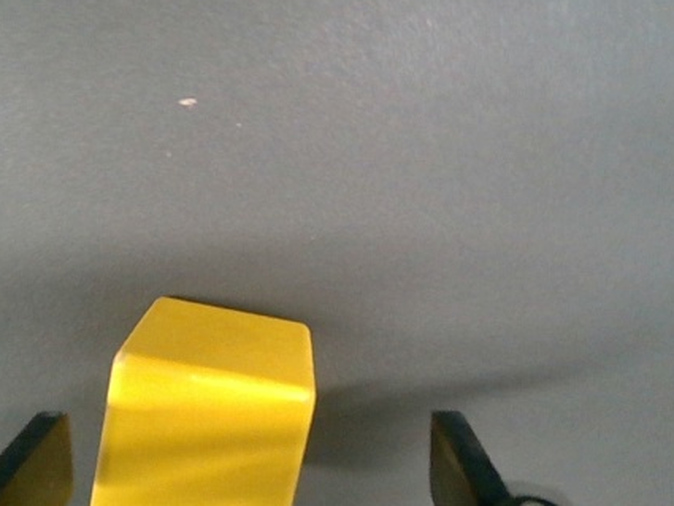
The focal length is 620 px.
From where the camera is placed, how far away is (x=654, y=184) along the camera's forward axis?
7.66 inches

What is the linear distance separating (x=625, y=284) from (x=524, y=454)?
0.207ft

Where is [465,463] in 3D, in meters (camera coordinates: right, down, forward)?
(0.025, 0.042, 0.128)

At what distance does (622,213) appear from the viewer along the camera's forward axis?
19.5 centimetres

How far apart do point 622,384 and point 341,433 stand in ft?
0.298

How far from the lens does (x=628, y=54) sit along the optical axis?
186 mm

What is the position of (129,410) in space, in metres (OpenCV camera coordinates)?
(-0.047, 0.036, 0.138)

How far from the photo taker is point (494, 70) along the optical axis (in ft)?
0.602

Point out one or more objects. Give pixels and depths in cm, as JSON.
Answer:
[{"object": "block", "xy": [206, 429], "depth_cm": 14.1}]

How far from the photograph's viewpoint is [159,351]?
0.143 meters

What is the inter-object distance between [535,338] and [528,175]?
5.2 cm

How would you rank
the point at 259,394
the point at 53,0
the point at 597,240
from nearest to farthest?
1. the point at 259,394
2. the point at 53,0
3. the point at 597,240

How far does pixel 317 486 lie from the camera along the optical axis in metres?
0.205

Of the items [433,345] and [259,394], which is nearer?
[259,394]

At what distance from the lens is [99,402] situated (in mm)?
192

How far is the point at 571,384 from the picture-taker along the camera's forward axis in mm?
205

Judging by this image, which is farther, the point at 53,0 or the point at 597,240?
the point at 597,240

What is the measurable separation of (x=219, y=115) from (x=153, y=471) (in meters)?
0.099
